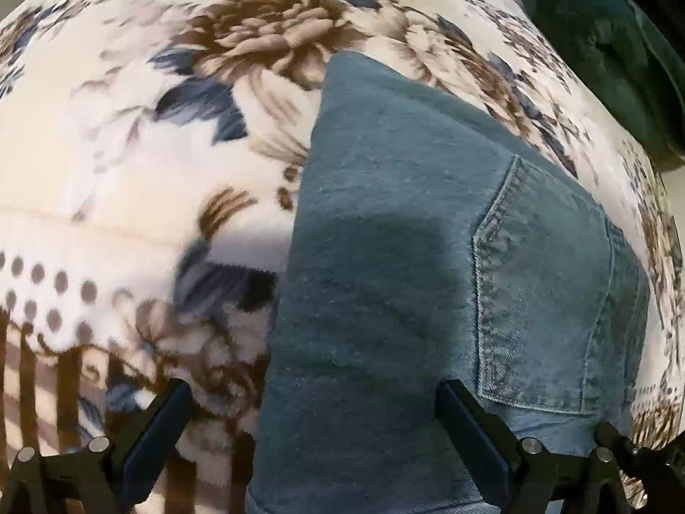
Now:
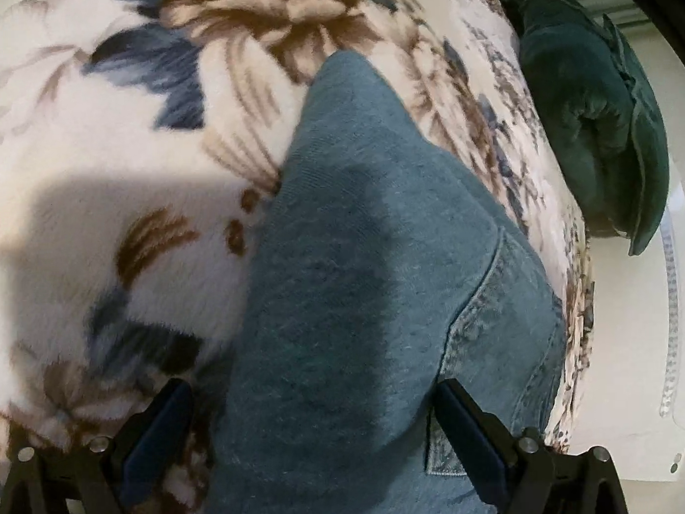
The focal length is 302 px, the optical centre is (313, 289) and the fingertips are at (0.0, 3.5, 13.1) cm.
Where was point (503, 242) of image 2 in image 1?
[517, 165]
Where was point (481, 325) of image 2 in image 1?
[508, 236]
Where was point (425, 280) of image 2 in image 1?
[422, 191]
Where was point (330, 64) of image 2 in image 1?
[329, 67]
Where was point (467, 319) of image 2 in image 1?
[488, 229]
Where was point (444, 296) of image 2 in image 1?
[452, 207]
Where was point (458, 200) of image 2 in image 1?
[449, 131]
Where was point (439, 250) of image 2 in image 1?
[432, 167]
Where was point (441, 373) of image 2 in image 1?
[478, 283]
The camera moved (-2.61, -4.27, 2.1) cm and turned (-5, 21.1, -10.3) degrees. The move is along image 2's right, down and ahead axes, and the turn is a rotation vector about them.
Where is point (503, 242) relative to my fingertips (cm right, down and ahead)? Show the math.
In image 1: (517, 165)
Lens distortion: too large to triangulate
Depth by eye: about 14.3 cm
Right of the camera: about 10.7 cm
Down from the camera: about -2.6 cm
Offset = (right, down, depth) - fingertips = (10.7, -2.6, 14.3) - (0.0, 3.5, 13.1) = (10.7, -6.1, 1.2) cm
Between the fingers? no
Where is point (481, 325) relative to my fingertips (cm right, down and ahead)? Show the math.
In image 1: (508, 236)
Lens distortion: too large to triangulate
Depth by eye: about 13.1 cm
Right of the camera: about 8.3 cm
Down from the camera: about 1.8 cm
Offset = (right, down, depth) - fingertips = (8.3, 1.8, 13.1) - (0.0, 3.5, 13.1) = (8.3, -1.7, 0.0) cm
Between the fingers? no
